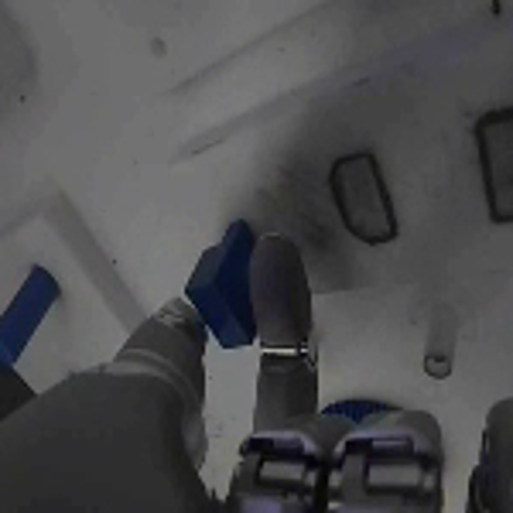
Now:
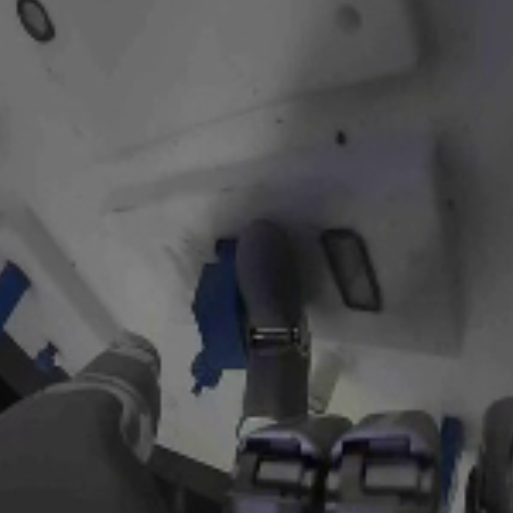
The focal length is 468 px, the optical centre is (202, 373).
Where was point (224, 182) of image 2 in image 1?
[354, 78]
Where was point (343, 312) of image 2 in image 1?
[485, 231]
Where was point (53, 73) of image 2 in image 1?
out of view
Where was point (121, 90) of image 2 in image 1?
out of view
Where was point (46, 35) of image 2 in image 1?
out of view
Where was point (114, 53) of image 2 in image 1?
out of view
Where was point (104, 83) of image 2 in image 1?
out of view
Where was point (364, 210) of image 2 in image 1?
out of view
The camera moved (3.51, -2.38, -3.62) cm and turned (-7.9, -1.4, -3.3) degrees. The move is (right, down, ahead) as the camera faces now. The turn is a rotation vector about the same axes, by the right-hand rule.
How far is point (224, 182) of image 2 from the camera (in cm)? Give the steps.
In image 1: (354, 78)
Lens distortion: too large to triangulate
Depth by eye ≈ 12.4 cm
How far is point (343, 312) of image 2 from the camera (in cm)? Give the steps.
In image 1: (485, 231)
Lens distortion: too large to triangulate
Depth by eye ≈ 13.3 cm
